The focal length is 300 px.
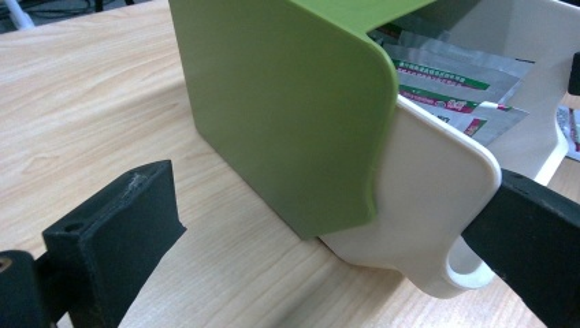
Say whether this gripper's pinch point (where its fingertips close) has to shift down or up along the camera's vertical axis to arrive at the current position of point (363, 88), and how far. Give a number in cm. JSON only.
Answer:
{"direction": "up", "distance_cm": 3.0}

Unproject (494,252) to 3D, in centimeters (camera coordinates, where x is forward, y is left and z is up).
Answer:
(7.3, -5.0, -2.2)

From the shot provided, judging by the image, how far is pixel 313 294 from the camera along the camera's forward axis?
162mm

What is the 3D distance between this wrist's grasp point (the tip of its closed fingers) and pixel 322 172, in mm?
14

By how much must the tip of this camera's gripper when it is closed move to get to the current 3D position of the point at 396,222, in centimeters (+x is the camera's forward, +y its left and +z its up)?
(-1.2, -2.7, -1.2)

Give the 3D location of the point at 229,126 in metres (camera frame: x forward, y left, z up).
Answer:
(0.175, 0.036, 0.022)

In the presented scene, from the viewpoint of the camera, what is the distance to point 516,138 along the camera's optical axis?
0.570 ft

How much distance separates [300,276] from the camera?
16.7 centimetres

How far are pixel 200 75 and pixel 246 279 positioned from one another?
11.8cm

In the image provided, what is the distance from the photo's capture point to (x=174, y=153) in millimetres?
214

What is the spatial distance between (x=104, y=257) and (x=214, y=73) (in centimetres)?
11.8

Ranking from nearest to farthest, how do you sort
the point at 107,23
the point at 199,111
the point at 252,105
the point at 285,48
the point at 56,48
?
1. the point at 285,48
2. the point at 252,105
3. the point at 199,111
4. the point at 56,48
5. the point at 107,23

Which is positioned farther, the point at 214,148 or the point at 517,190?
the point at 214,148

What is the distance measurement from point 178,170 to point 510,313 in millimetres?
219

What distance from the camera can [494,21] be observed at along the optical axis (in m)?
0.16

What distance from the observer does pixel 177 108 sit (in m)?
0.24

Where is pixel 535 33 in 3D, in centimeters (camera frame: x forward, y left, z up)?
(15.3, -12.7, 6.8)

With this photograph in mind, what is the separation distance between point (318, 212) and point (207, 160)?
0.10 m

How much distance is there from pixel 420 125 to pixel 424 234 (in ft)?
0.13

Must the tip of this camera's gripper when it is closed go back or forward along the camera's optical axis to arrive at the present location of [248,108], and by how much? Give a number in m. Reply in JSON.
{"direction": "forward", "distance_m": 0.034}

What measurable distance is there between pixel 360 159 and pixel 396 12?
48 millimetres

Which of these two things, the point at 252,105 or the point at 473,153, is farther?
the point at 252,105

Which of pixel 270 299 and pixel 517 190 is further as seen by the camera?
pixel 270 299

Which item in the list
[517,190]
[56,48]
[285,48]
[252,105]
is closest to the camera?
[517,190]

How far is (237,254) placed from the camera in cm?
17.2

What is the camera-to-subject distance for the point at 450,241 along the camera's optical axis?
0.09 m

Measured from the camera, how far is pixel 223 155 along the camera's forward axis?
20.7cm
